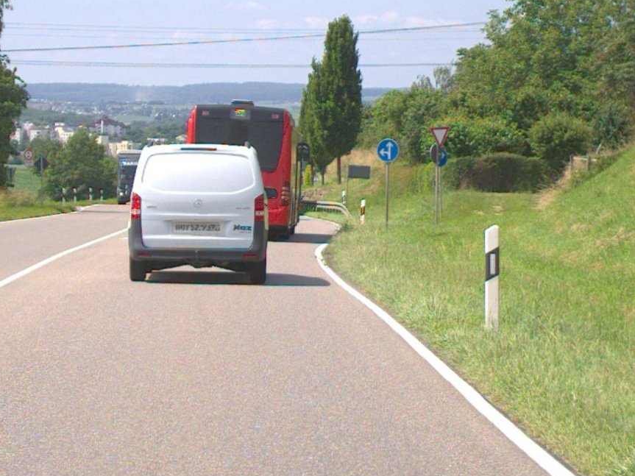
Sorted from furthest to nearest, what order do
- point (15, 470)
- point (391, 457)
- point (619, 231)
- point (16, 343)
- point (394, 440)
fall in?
point (619, 231), point (16, 343), point (394, 440), point (391, 457), point (15, 470)

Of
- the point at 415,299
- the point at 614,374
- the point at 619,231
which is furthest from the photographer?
the point at 619,231

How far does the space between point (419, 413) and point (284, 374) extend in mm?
3011

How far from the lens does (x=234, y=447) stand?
1370cm

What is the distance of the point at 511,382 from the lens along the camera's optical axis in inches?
683

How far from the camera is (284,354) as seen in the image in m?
20.7

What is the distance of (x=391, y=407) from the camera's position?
16262 mm

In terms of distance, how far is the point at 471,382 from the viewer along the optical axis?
18.3 meters

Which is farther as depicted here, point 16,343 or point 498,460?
point 16,343

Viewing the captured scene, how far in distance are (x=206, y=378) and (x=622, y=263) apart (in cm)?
2131

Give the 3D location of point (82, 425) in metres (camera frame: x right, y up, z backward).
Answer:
(-1.36, -1.09, -14.65)

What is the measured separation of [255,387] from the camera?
1748 cm

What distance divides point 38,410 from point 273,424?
5.01ft

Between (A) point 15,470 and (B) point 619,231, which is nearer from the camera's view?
(A) point 15,470

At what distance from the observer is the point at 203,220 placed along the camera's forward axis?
3280 cm

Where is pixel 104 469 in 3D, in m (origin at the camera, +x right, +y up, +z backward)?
(-1.05, -1.14, -12.49)

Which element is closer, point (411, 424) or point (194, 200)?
point (411, 424)

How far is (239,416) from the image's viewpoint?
15.4 metres

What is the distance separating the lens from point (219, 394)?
16843 mm

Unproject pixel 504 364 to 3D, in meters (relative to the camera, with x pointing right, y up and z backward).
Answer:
(1.36, -0.92, -18.42)

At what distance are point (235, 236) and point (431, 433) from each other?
60.3 feet

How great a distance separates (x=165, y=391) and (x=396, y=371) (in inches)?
110

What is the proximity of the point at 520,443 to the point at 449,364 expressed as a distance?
18.1 ft
